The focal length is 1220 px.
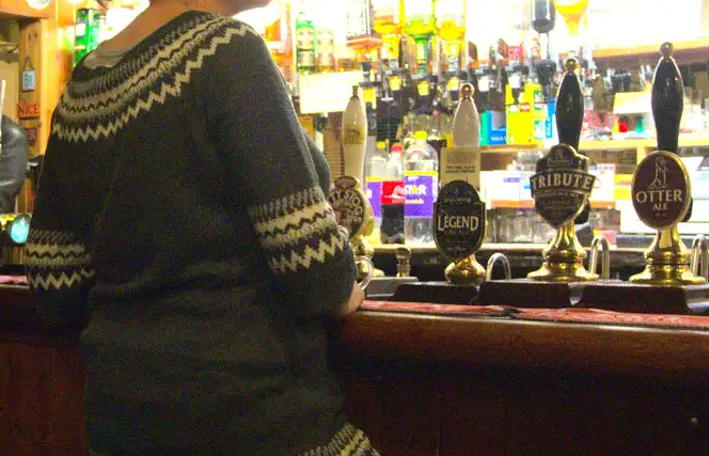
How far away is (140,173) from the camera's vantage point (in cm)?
157

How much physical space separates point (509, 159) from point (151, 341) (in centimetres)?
386

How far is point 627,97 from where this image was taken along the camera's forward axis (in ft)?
16.1

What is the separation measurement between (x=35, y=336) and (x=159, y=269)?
37.4 inches

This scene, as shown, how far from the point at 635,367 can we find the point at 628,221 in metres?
3.33

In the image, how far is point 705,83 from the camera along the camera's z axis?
4.96 metres

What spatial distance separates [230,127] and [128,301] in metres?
0.28

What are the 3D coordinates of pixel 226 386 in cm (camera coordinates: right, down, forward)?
(-16, 20, 153)

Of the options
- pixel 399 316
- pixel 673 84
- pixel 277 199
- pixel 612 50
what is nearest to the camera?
pixel 277 199

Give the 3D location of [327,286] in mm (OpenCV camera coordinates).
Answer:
(-35, 74, 1542)

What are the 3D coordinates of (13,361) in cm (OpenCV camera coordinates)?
(-71, 28, 249)

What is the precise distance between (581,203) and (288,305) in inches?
32.2

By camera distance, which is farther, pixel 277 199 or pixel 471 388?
pixel 471 388

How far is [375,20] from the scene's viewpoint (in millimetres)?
5116

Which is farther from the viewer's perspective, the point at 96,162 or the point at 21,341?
the point at 21,341

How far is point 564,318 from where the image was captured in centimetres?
180

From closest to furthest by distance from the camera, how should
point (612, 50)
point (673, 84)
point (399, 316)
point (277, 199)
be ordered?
point (277, 199)
point (399, 316)
point (673, 84)
point (612, 50)

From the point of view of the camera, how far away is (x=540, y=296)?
207 centimetres

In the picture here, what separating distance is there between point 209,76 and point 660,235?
0.97m

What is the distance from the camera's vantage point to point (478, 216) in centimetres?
224

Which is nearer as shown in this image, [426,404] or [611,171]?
[426,404]

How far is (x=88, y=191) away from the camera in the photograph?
170 cm

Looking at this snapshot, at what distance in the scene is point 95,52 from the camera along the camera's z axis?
1.71 meters
